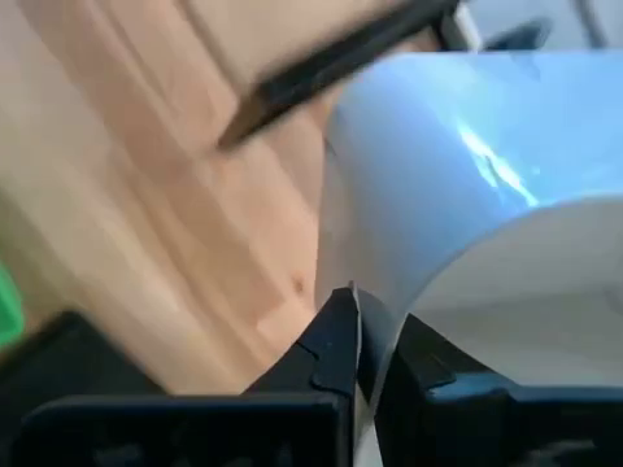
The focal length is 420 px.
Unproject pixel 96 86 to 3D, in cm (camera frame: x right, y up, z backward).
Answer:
(-15.2, 10.4, -30.0)

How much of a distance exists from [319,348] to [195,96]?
0.294 m

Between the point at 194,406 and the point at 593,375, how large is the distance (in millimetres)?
173

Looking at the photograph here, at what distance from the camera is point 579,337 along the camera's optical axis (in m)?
0.163

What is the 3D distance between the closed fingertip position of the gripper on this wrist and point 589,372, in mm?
110

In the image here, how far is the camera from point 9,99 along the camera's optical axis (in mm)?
283

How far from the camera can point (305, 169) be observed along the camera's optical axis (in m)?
0.359

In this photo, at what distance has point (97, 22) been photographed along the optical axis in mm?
297

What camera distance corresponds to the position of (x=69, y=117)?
296 mm

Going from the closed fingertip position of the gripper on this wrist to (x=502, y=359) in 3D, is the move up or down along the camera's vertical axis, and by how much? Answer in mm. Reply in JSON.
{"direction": "down", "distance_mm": 29}

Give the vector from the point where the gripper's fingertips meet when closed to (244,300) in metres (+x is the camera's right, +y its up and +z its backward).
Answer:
(-0.068, -0.036, -0.241)

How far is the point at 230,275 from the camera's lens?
34.4 cm

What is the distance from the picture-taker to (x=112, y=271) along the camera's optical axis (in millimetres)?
313

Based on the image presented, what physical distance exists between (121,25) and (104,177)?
4.29 inches

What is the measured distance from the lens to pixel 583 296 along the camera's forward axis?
171 millimetres

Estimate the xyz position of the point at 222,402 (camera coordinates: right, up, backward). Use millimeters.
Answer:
(-7, -14, -35)

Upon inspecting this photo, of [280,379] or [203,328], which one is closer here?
[280,379]

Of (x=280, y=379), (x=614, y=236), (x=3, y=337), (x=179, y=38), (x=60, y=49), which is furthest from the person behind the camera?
(x=179, y=38)

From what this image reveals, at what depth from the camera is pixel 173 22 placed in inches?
12.35

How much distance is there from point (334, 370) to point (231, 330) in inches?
11.67

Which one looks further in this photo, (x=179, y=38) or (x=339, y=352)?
(x=179, y=38)

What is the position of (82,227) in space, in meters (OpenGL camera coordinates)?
(-0.164, 0.004, -0.304)

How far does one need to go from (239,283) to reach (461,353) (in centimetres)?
28.9

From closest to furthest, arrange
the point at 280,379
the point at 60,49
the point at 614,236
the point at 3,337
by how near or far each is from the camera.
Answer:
the point at 280,379 → the point at 614,236 → the point at 3,337 → the point at 60,49

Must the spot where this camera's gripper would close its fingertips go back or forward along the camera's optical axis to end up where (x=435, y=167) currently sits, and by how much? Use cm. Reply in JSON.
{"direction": "back", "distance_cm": 3.0}

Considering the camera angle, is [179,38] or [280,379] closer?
[280,379]

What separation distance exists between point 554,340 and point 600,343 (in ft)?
0.057
